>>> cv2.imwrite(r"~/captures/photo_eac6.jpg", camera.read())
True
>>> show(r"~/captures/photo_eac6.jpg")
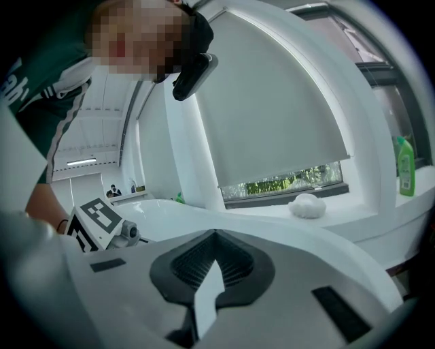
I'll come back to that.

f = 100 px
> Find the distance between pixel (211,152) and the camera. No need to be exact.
Pixel (211,152) sits 687 mm from the camera.
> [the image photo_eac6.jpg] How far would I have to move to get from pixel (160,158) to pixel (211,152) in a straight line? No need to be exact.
distance from pixel (160,158) to pixel (211,152) is roughly 817 mm
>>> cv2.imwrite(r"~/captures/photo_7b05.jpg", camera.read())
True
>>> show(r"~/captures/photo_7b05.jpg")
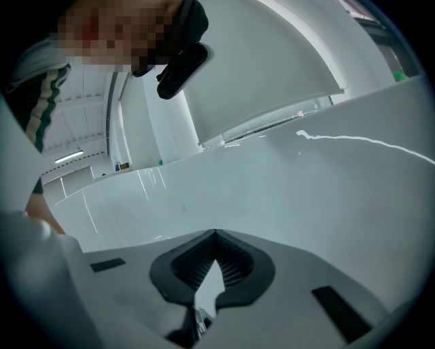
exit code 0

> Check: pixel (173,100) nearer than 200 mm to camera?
no
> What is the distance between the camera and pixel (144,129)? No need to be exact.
The z-distance from the camera to pixel (144,129) is 953 mm.
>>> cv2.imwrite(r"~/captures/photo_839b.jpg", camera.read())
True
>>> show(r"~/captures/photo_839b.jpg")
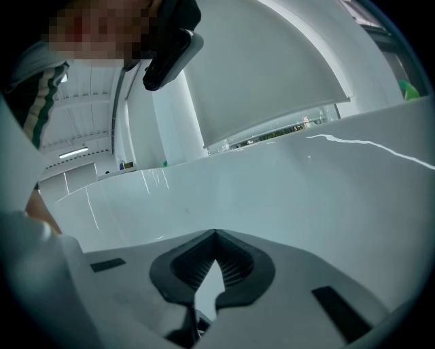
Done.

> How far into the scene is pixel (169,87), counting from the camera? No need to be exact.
The range from the camera to pixel (169,87) is 438 mm.
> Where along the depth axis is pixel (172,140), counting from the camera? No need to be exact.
Pixel (172,140) has a depth from the camera of 513 mm.
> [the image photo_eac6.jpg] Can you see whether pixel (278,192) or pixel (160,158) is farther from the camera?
As for pixel (278,192) and pixel (160,158), the farther away is pixel (160,158).
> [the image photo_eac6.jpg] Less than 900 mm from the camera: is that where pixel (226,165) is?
yes
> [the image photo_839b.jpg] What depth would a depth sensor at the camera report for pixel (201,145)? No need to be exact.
Pixel (201,145) has a depth from the camera of 585 mm.
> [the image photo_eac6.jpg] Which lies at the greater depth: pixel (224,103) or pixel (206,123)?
Of pixel (224,103) and pixel (206,123), the one sitting further away is pixel (206,123).
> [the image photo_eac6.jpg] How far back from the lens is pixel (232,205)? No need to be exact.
Pixel (232,205) lies at roughly 748 mm from the camera.
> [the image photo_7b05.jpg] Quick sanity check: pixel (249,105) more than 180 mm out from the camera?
yes
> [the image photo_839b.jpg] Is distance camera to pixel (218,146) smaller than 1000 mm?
yes
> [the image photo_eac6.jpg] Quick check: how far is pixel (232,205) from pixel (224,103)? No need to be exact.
Going straight from pixel (232,205) to pixel (224,103) covers 703 mm.
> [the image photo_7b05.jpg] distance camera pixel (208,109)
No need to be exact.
Pixel (208,109) is at a depth of 493 mm.
